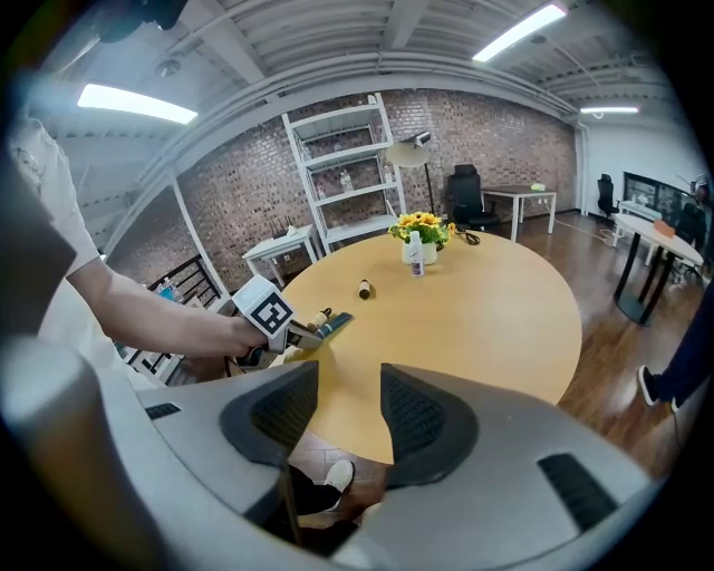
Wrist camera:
- What's the camera depth reading for the point at (238,191)? Use a full sentence.
- From the viewpoint of this photo, the point at (238,191) is 2088 millimetres away.
- please estimate depth for the point at (314,433)
Use a full sentence.
- In this image, the depth of the point at (314,433) is roughly 210 millimetres.
- Tell me the distance from the viewpoint to the point at (212,330). Use a full sentence.
- From where the picture was taken, the point at (212,330) is about 207 millimetres away.
- Tell me how far into the scene the point at (378,292) sits, measured from the camera. Use a full sentence.
- From where the picture was taken, the point at (378,292) is about 506 millimetres away.
